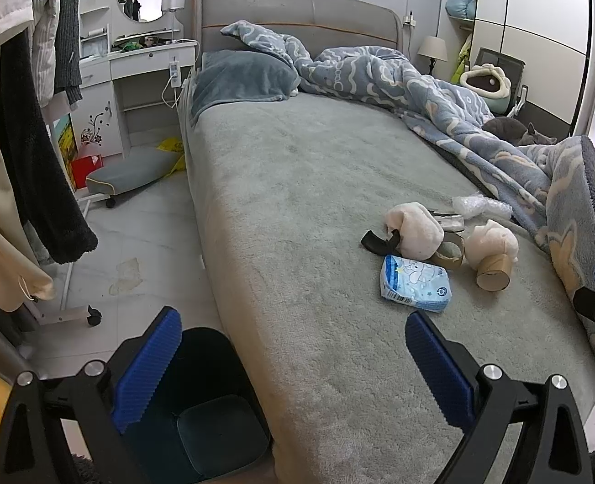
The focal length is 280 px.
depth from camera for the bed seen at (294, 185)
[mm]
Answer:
440 mm
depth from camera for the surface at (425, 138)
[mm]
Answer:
684 mm
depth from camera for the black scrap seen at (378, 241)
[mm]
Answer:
323 mm
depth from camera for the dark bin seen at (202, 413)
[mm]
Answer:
514 mm
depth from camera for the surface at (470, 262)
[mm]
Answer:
296 mm
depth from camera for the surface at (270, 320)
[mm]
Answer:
274 mm
